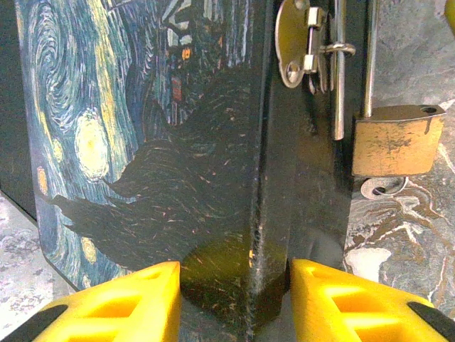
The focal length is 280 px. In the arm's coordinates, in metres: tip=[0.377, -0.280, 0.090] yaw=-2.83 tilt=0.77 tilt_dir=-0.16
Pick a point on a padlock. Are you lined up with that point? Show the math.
Padlock: pixel (397, 139)
Going straight down, the gripper lands at: (234, 276)
Gap right in the picture ≈ 0.037 m
Gap up in the picture ≈ 0.045 m
Picture right, in the arm's axes = (cos(yaw), sin(yaw)) = (cos(-2.83), sin(-2.83)) = (-0.952, -0.307)
Picture up, in the arm's axes = (-sin(yaw), cos(yaw)) = (0.307, -0.952)
Move = gap right × picture right + gap up × picture up = 0.037 × (-0.952, -0.307) + 0.045 × (0.307, -0.952) = (-0.021, -0.054) m
New position = tip + move = (0.377, -0.280) + (-0.021, -0.054) = (0.356, -0.334) m
Length of the move = √((-0.021)² + (-0.054)²) = 0.058 m
Lined up (within 0.02 m)? 0.058 ≥ 0.02, so no
